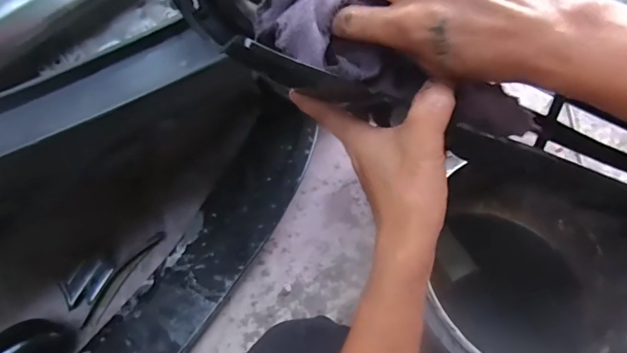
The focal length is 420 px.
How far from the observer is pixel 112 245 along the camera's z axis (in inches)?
35.68

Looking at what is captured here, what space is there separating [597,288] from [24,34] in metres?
0.843

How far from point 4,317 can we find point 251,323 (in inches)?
19.98

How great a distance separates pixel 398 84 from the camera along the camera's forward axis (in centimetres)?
31.5

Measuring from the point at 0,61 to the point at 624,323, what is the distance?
86.5 cm

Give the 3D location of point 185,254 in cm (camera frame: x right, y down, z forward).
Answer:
(-25.9, 15.7, 83.9)

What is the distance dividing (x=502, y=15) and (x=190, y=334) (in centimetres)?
72.7

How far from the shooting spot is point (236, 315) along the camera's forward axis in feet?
2.740

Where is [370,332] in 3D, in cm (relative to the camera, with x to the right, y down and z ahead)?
(4.0, 10.8, 28.8)

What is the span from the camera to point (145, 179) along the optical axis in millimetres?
930

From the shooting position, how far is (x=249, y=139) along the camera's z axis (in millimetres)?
872

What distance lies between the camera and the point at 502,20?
0.249 m

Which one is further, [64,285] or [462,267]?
[64,285]

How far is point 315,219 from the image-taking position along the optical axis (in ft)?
3.124

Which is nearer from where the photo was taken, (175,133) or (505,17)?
(505,17)

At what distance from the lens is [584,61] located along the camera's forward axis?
9.31 inches

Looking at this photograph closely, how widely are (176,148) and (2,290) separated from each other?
18.04 inches

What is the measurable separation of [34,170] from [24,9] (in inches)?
15.64

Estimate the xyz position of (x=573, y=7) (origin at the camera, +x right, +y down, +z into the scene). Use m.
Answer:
(0.152, -0.099, 0.242)

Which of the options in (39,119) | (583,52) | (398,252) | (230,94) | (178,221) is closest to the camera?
(583,52)

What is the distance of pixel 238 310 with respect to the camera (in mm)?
841

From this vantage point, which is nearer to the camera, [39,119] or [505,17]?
[505,17]

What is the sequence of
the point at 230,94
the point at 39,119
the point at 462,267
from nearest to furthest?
the point at 39,119, the point at 462,267, the point at 230,94
